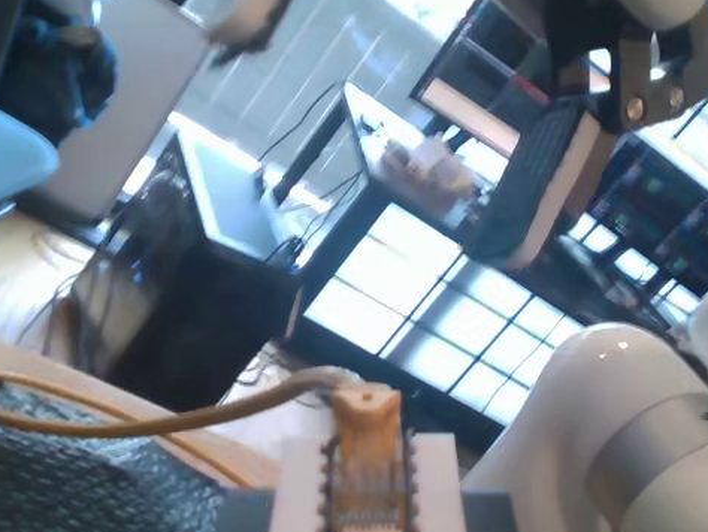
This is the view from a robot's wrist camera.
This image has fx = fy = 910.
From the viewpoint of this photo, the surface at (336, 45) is 8.3 ft away.
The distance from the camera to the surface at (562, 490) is 1.8 ft.
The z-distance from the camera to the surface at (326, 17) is 8.1 ft.
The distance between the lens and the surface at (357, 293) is 8.6 ft.
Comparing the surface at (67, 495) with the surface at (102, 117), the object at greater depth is the surface at (102, 117).
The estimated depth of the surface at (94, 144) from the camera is 7.0 ft.
